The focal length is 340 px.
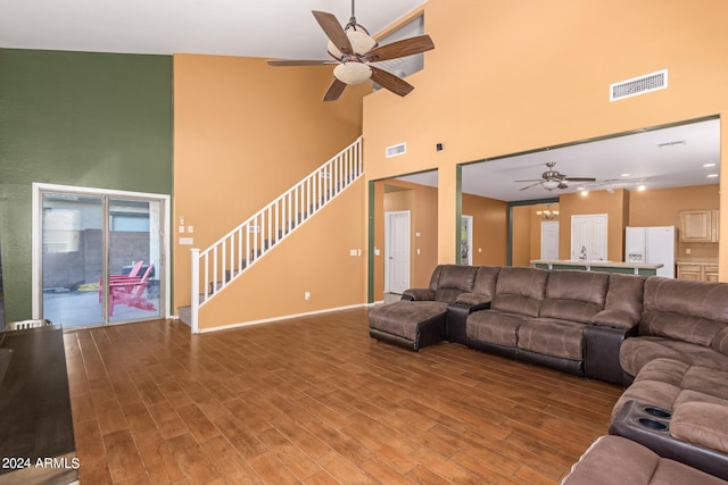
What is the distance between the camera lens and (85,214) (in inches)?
212

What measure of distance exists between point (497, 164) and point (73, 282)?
749cm

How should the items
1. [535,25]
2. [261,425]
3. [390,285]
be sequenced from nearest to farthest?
1. [261,425]
2. [535,25]
3. [390,285]

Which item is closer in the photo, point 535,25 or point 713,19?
point 713,19

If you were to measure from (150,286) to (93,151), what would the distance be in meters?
2.35

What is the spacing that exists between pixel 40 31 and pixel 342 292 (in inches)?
234

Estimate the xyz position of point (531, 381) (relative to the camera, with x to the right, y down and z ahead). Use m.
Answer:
(1.64, 1.36, 3.35)

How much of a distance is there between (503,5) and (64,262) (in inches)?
295

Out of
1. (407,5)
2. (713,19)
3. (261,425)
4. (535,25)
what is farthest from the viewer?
(407,5)

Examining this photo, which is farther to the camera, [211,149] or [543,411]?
[211,149]

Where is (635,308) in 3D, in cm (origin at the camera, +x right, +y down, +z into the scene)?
(276, 67, 350)

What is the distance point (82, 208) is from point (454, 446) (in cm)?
615

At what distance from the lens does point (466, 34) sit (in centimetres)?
527

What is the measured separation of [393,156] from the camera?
655cm

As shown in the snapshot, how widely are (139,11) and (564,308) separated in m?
6.64

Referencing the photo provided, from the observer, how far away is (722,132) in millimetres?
3254

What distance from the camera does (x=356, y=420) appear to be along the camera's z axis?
262cm

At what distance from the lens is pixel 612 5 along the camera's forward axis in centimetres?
384

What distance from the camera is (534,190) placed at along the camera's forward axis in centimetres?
942

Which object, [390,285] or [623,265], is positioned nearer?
[623,265]

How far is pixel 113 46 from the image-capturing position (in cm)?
535

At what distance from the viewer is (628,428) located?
64.7 inches

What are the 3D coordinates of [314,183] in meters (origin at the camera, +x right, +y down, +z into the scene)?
(-0.95, -1.14, 6.59)
